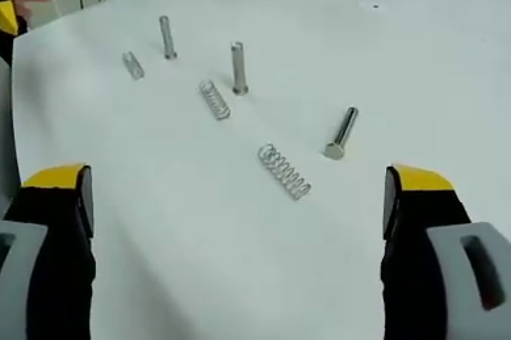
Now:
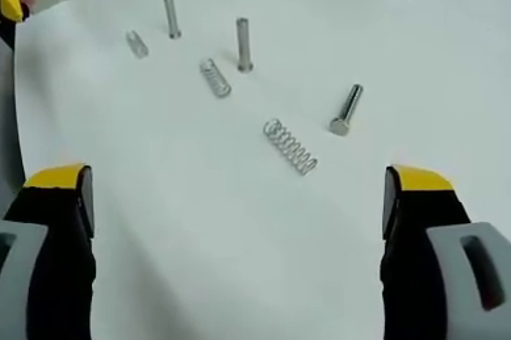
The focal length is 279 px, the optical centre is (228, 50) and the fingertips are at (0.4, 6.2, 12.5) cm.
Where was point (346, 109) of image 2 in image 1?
[341, 133]
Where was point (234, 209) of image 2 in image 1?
[230, 232]
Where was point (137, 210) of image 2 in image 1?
[136, 224]
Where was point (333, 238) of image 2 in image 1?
[326, 259]
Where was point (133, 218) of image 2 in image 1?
[133, 229]
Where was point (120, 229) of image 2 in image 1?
[120, 237]
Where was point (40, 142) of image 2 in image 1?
[37, 157]
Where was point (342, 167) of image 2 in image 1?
[336, 191]
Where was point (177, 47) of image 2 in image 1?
[174, 69]
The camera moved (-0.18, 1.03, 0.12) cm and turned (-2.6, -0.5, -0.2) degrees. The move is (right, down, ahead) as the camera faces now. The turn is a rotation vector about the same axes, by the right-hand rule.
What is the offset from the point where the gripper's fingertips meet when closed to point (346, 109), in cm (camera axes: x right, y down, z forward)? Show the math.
Same point in image 1: (341, 133)
Lens distortion: too large to triangulate
Depth by eye ≈ 22.1 cm
Right of the camera ≈ 10.1 cm
Down from the camera ≈ 5.0 cm
Offset = (right, down, depth) - fingertips = (10.1, 5.0, 22.1) - (0.4, 6.2, 12.5) = (9.7, -1.2, 9.6) cm
Is that point where the fingertips would close? no
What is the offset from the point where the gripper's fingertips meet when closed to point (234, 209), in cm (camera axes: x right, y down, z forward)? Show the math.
Same point in image 1: (230, 232)
Lens distortion: too large to triangulate
Depth by eye ≈ 16.5 cm
Right of the camera ≈ 0.4 cm
Down from the camera ≈ 10.6 cm
Offset = (right, down, depth) - fingertips = (0.4, 10.6, 16.5) - (0.4, 6.2, 12.5) = (0.0, 4.4, 4.0) cm
Is that point where the fingertips would close? no
